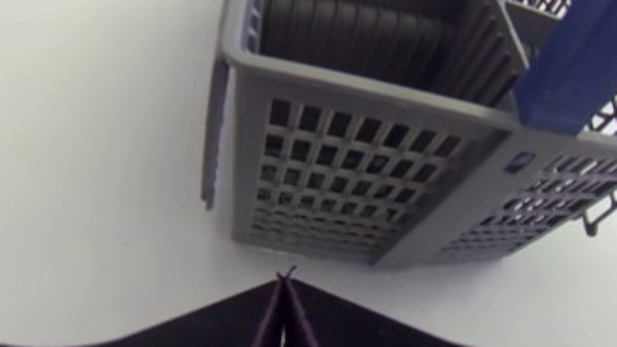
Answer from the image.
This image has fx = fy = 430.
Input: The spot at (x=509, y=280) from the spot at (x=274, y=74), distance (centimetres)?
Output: Straight line: 17.5 cm.
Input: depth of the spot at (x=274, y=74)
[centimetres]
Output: About 8.9 cm from the camera.
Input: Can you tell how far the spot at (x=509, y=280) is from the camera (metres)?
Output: It's roughly 0.199 m from the lens.
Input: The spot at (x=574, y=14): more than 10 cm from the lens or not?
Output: no
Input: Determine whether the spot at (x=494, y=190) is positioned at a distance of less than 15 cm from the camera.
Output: yes
